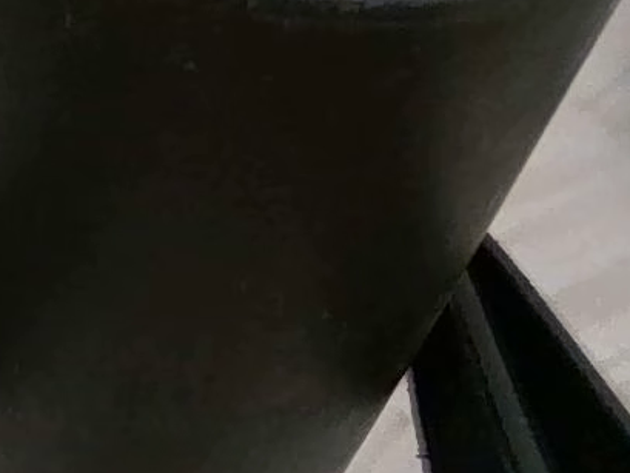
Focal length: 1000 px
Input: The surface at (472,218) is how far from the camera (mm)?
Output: Around 98 mm.
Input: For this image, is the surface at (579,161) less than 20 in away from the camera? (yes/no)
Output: yes
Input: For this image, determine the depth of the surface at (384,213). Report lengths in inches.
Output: I'd say 3.4 in.
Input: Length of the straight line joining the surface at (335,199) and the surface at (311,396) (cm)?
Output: ~3.3 cm
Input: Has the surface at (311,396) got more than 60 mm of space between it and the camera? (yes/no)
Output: yes
